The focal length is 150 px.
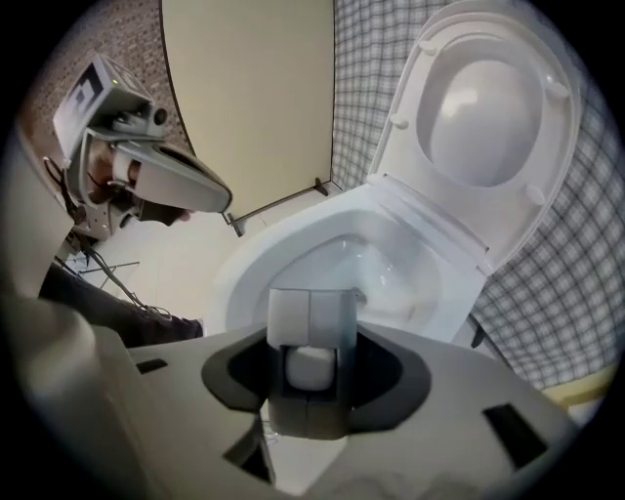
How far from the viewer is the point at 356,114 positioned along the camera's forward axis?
61.5cm

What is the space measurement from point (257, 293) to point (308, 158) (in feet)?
3.201

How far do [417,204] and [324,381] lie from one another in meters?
0.360

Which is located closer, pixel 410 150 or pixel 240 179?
pixel 410 150

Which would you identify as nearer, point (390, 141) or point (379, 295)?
point (390, 141)

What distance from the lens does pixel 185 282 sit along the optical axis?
651 mm

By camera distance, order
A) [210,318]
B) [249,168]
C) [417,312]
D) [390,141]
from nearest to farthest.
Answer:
[210,318], [417,312], [390,141], [249,168]

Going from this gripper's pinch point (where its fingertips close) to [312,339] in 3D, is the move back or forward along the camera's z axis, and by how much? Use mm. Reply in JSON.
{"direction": "back", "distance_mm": 37}

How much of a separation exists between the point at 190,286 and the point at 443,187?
3.472 feet

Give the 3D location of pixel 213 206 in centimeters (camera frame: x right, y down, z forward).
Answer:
(-8.3, -3.5, 10.6)

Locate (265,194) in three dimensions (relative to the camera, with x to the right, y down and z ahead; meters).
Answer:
(-0.320, -0.357, 0.925)

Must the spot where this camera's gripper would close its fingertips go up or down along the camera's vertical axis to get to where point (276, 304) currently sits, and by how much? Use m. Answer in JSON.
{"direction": "up", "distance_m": 0.021}

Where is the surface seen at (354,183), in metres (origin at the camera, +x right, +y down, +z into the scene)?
(0.268, -0.417, 0.878)

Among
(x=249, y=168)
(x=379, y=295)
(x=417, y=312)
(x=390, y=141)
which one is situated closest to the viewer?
(x=417, y=312)

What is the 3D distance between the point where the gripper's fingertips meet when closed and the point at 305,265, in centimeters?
28.1

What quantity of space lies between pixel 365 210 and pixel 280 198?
820 millimetres

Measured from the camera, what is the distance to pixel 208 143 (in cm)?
54.3

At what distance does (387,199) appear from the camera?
0.322m

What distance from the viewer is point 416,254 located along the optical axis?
278 mm

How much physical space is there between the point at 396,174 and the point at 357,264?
266 millimetres

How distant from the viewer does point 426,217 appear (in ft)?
0.880

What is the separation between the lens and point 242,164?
721 millimetres

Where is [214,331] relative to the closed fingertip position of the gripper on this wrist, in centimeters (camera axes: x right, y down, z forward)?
(-12.5, 5.9, 5.4)

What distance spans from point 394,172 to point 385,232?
0.512 feet

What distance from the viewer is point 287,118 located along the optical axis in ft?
2.227

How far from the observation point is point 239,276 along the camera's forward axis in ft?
0.709

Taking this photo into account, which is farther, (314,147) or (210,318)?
(314,147)
